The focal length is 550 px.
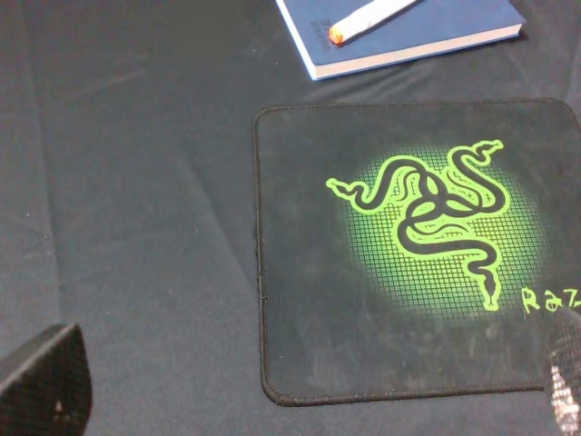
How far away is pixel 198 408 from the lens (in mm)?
334

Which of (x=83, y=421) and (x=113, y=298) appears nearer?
(x=83, y=421)

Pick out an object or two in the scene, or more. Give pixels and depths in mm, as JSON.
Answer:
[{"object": "notebook", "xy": [454, 22], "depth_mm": 512}]

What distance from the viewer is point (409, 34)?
0.500 metres

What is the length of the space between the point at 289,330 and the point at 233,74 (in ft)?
0.791

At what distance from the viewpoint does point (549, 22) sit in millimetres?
546

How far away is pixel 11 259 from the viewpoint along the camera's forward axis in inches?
15.01

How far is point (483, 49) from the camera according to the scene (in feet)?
1.698

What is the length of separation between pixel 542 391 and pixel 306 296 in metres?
0.278

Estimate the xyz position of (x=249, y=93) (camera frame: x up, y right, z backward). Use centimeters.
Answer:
(11.0, -4.0, -47.3)

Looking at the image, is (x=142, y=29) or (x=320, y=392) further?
(x=142, y=29)

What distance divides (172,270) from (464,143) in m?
0.253

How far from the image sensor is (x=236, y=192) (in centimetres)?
41.7

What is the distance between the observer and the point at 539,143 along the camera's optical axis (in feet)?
1.504

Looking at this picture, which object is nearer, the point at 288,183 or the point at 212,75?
the point at 288,183

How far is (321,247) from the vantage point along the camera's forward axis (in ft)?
1.292

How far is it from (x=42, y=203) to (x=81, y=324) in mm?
104

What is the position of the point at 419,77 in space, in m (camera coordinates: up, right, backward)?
(0.128, 0.110, -0.492)
